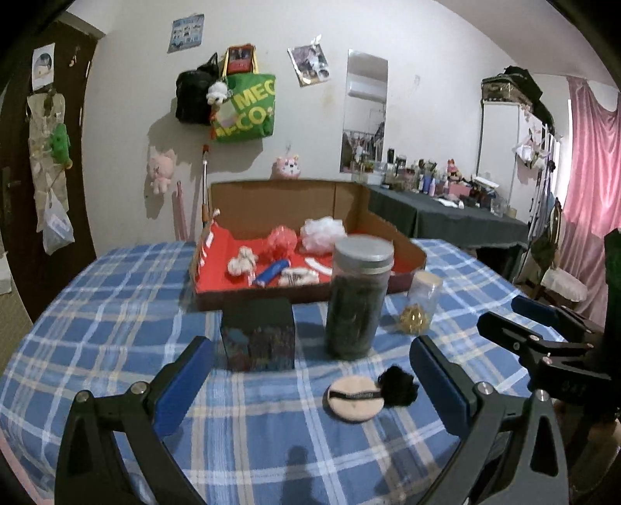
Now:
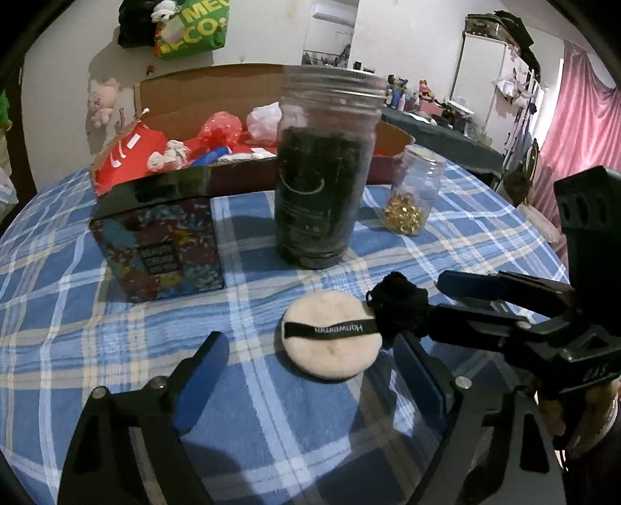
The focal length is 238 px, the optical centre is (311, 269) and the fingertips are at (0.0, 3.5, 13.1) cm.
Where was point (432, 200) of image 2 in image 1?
[433, 310]
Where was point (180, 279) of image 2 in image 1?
[268, 362]
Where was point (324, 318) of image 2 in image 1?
[352, 389]
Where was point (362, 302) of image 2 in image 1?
[375, 381]
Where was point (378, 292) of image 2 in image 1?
[383, 377]
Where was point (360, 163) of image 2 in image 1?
[377, 303]
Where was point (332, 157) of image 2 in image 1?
[361, 302]
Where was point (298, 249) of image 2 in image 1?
[340, 349]
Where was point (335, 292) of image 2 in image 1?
[359, 375]
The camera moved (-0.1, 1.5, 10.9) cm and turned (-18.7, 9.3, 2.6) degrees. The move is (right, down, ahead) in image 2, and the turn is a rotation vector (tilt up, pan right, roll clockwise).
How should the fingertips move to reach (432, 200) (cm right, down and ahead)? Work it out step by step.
In image 1: (433, 310)
Lens distortion: large, but it mostly cancels out here
Without the rotation = (433, 310) rotated by (18.7, -9.3, -2.6) degrees = (387, 227)
Disparity in x = 387 − 432 = -45 px
Pixels from centre = 387 − 311 = 76 px
Depth = (focal length × move right − pixels from centre × move ahead) ÷ disparity = (238 × (-0.1) − 76 × 10.9) ÷ (-45) = (-23.8 − 828.4) ÷ (-45) = -852.2 ÷ (-45) = 18.9 cm
Right of the camera ≈ 10.9 cm
Down from the camera ≈ -6.2 cm
From the fingertips = (right, down, depth) − fingertips = (10.9, -6.2, 18.9) − (0.0, 3.5, 13.1) = (10.9, -9.7, 5.8) cm
Between the fingers? no
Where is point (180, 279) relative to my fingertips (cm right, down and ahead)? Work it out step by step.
In image 1: (268, 362)
Lens distortion: too large to triangulate
Estimated depth ≈ 12.6 cm
Right of the camera ≈ -7.8 cm
Down from the camera ≈ 0.6 cm
From the fingertips = (right, down, depth) − fingertips = (-7.8, 0.6, 12.6) − (0.0, 3.5, 13.1) = (-7.8, -2.9, -0.5) cm
Between the fingers? no
